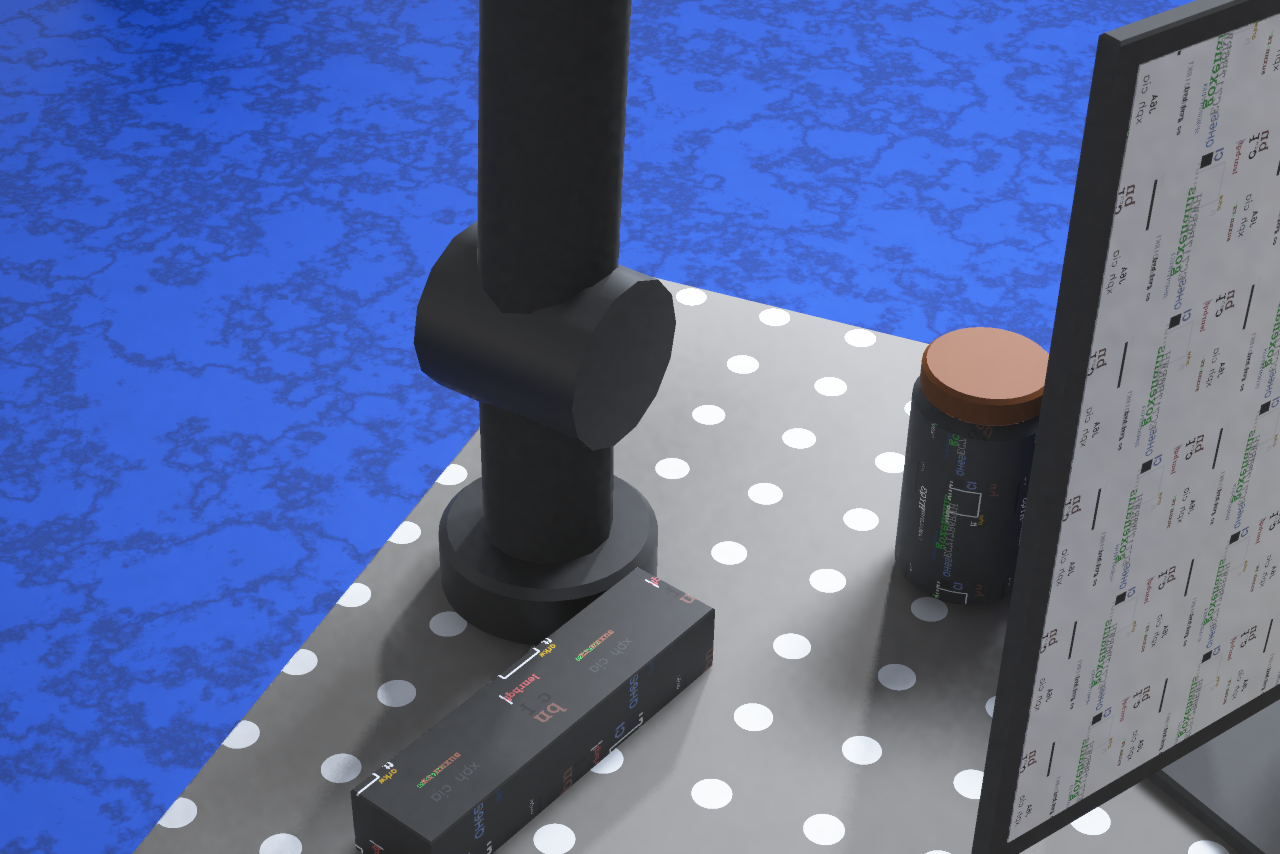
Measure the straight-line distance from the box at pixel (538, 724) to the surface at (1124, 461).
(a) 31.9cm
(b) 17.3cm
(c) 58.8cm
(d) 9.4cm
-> (a) 31.9cm
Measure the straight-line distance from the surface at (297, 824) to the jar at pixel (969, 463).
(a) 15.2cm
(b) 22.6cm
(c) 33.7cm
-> (c) 33.7cm
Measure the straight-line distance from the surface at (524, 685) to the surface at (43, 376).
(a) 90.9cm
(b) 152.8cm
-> (b) 152.8cm
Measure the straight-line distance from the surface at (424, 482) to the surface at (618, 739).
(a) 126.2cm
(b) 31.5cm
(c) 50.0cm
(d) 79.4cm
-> (a) 126.2cm
